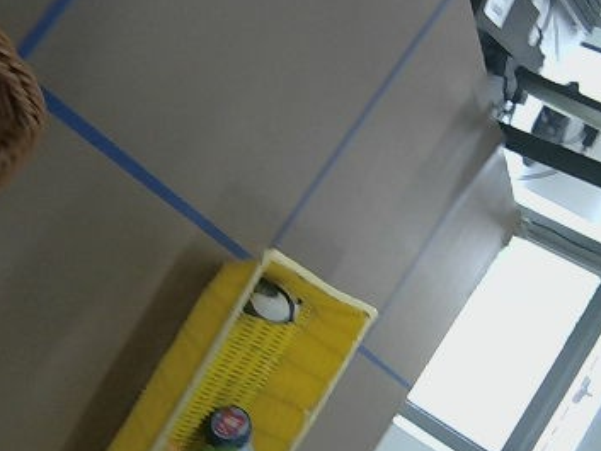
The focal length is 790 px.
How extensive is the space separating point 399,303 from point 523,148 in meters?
0.354

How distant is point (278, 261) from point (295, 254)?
14.9 cm

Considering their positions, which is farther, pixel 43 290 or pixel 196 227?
pixel 196 227

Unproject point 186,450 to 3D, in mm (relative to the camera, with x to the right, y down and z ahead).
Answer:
(-124, 245, 872)

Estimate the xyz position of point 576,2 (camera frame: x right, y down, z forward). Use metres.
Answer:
(0.519, -0.420, 1.461)

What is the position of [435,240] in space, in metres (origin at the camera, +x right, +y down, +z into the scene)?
(0.207, 0.024, 1.208)

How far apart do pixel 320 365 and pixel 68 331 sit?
1.253 ft

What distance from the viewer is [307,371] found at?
37.18 inches

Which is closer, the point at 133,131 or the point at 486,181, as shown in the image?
the point at 133,131

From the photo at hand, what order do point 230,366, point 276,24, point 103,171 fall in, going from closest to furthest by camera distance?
point 103,171
point 276,24
point 230,366

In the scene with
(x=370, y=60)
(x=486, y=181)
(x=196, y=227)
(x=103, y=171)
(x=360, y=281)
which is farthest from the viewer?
(x=486, y=181)

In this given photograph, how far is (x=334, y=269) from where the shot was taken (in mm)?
970

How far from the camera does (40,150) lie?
0.526 meters

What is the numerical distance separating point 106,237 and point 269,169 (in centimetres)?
19.2

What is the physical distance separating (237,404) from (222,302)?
23.8 cm

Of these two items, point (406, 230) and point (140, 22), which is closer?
point (140, 22)

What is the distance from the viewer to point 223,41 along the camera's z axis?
0.615 m

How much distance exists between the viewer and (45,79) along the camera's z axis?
19.76 inches

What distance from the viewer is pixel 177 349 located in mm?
745

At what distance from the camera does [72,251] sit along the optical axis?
0.594 m

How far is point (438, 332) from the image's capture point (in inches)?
56.78

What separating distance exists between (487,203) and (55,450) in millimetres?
860

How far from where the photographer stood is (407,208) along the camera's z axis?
1062 mm
